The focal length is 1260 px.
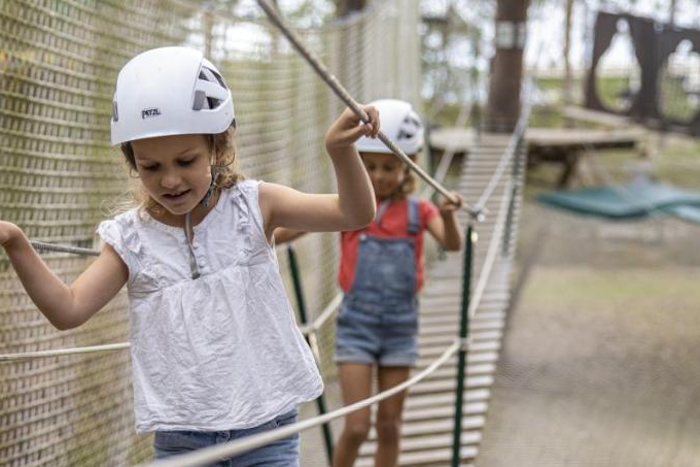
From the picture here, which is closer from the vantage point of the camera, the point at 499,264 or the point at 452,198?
the point at 452,198

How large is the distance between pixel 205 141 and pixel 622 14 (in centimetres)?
735

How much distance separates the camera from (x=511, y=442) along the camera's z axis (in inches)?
198

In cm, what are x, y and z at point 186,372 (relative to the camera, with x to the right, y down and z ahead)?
(-25, 21, 191)

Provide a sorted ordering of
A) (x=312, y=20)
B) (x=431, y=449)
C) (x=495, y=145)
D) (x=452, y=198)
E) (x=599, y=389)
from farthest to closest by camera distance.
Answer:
(x=312, y=20)
(x=495, y=145)
(x=599, y=389)
(x=431, y=449)
(x=452, y=198)

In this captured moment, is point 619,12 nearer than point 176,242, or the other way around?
point 176,242

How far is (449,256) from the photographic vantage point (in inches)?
289

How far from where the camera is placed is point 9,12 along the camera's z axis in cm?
309

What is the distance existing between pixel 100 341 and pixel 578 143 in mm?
7512

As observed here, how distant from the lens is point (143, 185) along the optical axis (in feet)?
6.55

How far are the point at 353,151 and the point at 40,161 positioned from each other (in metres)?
1.68

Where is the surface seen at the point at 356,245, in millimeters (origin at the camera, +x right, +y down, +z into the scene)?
(17, 33, 3369)

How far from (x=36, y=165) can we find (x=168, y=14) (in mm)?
901

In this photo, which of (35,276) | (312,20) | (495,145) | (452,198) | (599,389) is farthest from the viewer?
(312,20)

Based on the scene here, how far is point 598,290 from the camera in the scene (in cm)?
893

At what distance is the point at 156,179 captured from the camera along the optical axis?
6.16 feet

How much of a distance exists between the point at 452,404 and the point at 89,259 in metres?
1.41

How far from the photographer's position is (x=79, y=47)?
3489 mm

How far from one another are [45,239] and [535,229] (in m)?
8.64

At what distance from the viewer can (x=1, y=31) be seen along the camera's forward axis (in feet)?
10.1

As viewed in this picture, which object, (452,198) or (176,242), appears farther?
(452,198)

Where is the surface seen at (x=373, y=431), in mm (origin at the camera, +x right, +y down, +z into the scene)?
(83, 710, 4504)

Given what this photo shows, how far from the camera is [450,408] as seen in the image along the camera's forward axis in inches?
174
